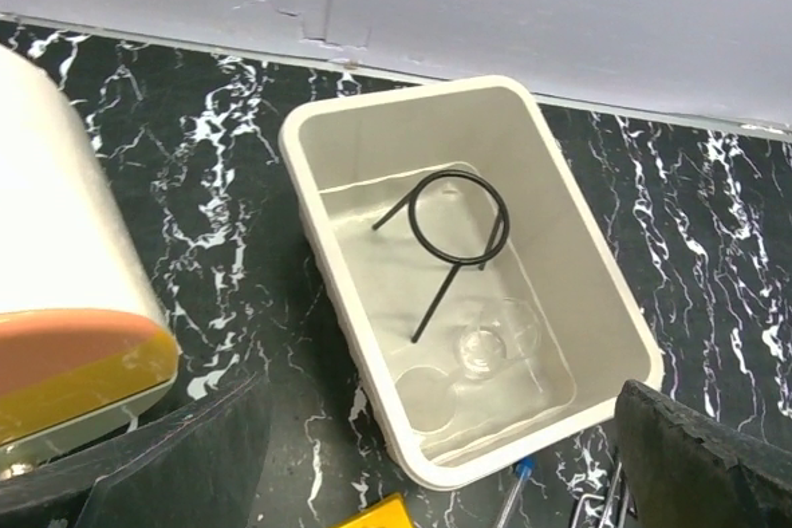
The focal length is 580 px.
Compared with the jaws, the pale beige rectangular plastic tub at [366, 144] is off to the left.
Depth-wise, along the approach, the pale beige rectangular plastic tub lies in front of the fingers by 332mm.
